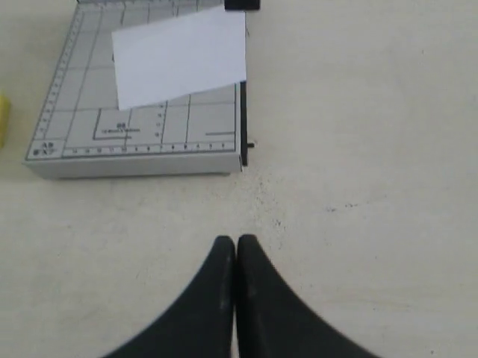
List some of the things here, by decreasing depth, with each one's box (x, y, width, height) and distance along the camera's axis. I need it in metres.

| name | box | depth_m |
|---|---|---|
| white paper sheet | [113, 6, 133, 104] | 0.344 |
| gray paper cutter | [24, 0, 224, 178] | 0.310 |

